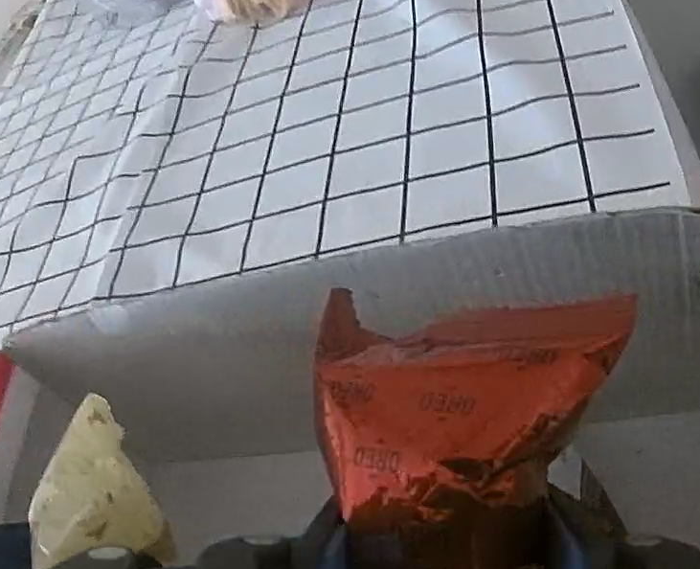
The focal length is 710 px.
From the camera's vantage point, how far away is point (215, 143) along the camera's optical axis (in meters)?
0.484

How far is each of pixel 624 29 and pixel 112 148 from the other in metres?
0.382

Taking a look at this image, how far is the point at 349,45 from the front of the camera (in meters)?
0.491

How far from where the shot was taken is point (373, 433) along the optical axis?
0.124 m

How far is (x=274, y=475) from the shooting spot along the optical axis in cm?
30.0

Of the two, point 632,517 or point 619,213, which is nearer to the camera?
point 619,213

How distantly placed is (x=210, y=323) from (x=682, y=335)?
15.1 cm

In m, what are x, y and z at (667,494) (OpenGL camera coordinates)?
(0.111, -0.074, -0.225)

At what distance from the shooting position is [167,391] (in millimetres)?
273

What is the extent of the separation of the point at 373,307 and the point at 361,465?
0.096m

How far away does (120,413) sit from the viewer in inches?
11.54

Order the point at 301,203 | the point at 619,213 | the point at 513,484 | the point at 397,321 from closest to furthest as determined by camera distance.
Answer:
the point at 513,484, the point at 619,213, the point at 397,321, the point at 301,203

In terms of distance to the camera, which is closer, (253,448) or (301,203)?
(253,448)

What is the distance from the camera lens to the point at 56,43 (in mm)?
791

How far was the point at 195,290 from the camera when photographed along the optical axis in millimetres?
224

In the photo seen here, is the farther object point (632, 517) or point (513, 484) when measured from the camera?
point (632, 517)

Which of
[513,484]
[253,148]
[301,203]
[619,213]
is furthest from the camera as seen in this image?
[253,148]

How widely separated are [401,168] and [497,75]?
0.084m

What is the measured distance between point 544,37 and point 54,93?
51.3 centimetres

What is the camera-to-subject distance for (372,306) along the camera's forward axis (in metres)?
0.213

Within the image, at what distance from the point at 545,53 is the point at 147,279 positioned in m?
0.273

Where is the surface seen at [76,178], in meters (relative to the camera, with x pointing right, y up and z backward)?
(-0.219, 0.086, -0.535)

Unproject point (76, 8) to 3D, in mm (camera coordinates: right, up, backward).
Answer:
(-361, 356, -825)
